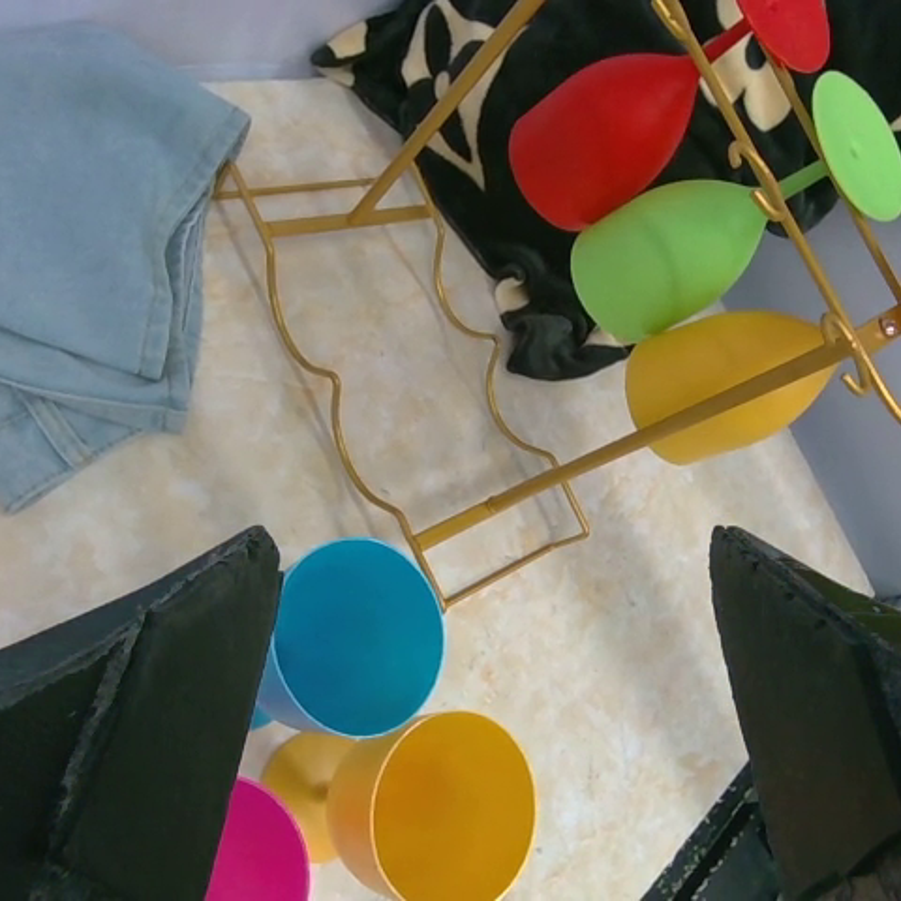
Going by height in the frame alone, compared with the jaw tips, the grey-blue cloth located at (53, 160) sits higher.
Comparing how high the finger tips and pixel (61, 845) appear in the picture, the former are higher.
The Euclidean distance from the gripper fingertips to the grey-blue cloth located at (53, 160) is 43.4 cm.
